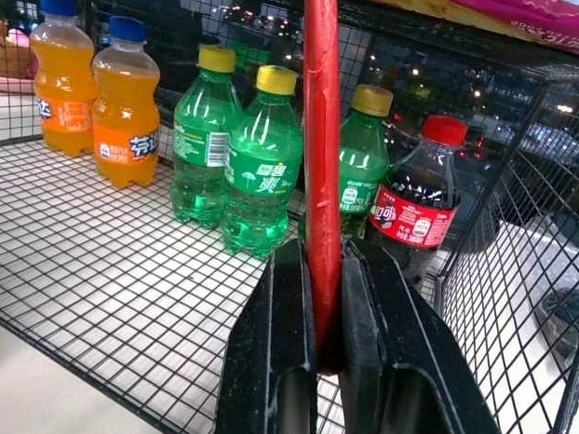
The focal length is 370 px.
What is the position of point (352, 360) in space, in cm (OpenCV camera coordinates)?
(1.0, 2.4, 6.1)

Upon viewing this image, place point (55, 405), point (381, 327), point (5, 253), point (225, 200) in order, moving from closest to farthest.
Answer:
point (381, 327), point (55, 405), point (5, 253), point (225, 200)

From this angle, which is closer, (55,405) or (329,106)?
(329,106)

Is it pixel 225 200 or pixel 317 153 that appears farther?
pixel 225 200

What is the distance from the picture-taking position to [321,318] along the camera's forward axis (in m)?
0.075

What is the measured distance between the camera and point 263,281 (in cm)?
7.4

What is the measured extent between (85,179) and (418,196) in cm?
33.1

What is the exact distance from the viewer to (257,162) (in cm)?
29.0

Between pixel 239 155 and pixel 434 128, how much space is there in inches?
5.83

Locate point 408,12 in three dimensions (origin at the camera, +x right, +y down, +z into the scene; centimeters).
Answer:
(5.1, -8.8, 15.8)

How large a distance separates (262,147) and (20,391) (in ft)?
0.699

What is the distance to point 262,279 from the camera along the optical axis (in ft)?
0.244

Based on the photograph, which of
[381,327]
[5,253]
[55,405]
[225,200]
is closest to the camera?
[381,327]

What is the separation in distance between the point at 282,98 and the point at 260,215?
99 millimetres

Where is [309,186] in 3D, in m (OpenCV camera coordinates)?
(0.004, -0.006, 0.077)

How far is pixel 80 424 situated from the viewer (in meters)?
0.180

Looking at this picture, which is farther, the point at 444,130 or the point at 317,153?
the point at 444,130

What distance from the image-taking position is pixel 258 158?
0.289m

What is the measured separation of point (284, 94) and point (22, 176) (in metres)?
0.276

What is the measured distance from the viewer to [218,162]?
1.083 feet

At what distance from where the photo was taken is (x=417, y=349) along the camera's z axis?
0.199 ft

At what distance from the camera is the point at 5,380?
0.621 ft

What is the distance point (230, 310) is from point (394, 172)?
0.164 metres
